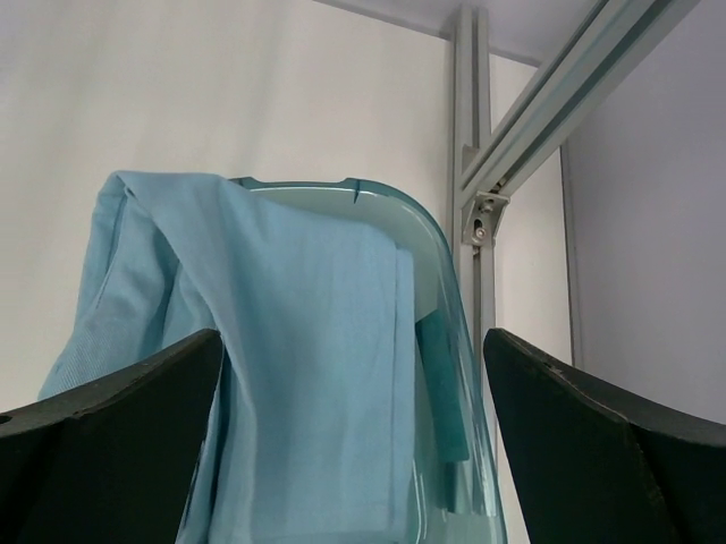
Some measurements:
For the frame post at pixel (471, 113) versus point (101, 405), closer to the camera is point (101, 405).
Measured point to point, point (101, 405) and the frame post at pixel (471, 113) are 51.6 cm apart.
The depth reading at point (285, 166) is 47.9 cm.
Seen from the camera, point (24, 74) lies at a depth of 44.9 cm.
